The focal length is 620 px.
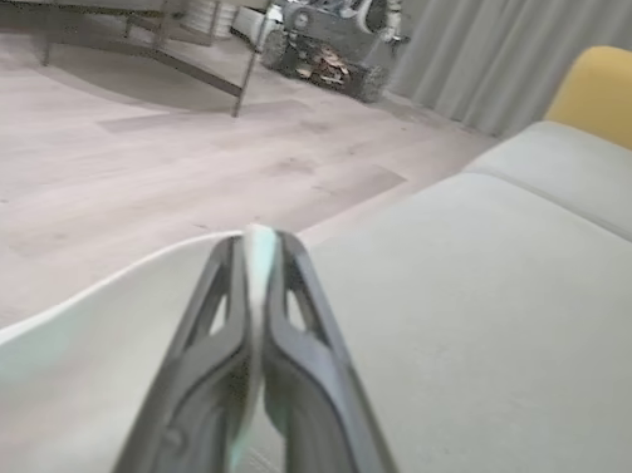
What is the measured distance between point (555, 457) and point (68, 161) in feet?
4.330

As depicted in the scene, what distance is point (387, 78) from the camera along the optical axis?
3334mm

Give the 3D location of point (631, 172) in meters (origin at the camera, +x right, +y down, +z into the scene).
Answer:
(0.969, -0.201, 2.010)

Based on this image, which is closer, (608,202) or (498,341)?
(498,341)

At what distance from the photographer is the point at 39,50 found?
7.160 feet

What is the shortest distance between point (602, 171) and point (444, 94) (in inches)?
72.44

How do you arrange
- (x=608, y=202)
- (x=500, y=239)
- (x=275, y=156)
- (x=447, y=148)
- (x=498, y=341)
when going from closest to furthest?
(x=498, y=341) < (x=500, y=239) < (x=608, y=202) < (x=275, y=156) < (x=447, y=148)

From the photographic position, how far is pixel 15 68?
194.7 centimetres

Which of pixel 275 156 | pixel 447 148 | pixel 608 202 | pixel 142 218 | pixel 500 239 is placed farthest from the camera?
pixel 447 148

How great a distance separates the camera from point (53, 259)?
1.162 metres

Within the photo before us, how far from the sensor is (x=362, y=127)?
9.171 feet

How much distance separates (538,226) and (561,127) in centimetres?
133.8

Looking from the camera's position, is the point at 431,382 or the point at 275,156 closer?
the point at 431,382

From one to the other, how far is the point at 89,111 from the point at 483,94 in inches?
91.53

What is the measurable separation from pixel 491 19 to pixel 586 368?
2994mm

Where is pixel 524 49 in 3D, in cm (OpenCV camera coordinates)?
(108.9, -98.8, 333.6)

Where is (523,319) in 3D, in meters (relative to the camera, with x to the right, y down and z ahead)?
(0.256, 0.103, 0.810)

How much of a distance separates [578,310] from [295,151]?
1.429 m

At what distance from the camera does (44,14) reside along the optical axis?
2.626 m

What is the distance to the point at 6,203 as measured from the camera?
1265 millimetres

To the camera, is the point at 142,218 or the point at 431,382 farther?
the point at 142,218

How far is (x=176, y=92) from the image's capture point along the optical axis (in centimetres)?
230.5

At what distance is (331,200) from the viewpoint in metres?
1.913
